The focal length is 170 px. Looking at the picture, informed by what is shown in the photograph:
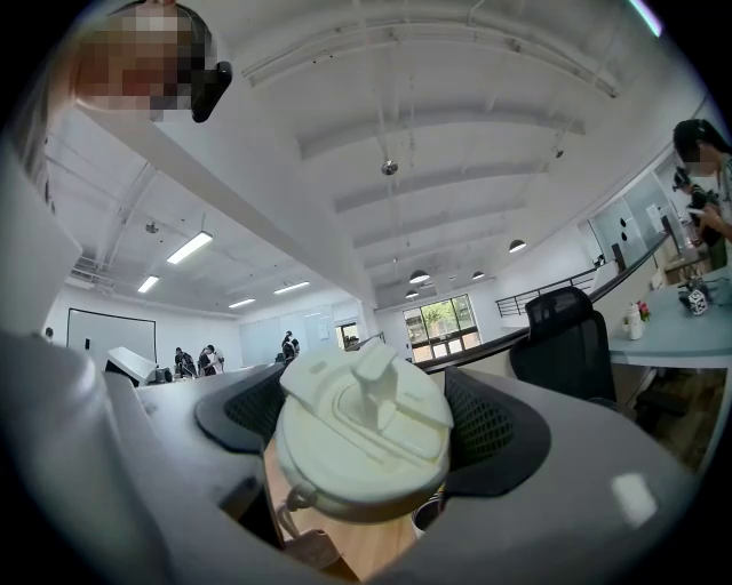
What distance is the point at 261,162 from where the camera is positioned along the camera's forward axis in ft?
3.91

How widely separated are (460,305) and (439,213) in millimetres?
4371

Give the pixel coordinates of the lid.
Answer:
(357, 445)

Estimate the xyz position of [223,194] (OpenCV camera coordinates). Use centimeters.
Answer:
(-91.5, -59.0, 85.3)

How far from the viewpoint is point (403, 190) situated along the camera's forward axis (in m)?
3.30

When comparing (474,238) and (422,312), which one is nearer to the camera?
(474,238)

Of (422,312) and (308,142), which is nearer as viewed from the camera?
(308,142)

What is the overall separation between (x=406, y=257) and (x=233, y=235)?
17.171 feet

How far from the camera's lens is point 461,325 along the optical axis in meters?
6.67

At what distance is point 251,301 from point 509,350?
22.012 feet

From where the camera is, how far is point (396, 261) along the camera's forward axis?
19.981 ft

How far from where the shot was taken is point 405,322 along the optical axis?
23.432ft

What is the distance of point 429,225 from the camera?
4.59 metres

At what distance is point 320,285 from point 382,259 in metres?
2.45

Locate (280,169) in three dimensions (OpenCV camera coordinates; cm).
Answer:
(-89.7, -124.5, 153.3)

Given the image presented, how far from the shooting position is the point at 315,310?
5848 millimetres

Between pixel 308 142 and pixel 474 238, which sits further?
pixel 474 238

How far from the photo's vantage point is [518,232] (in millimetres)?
5225
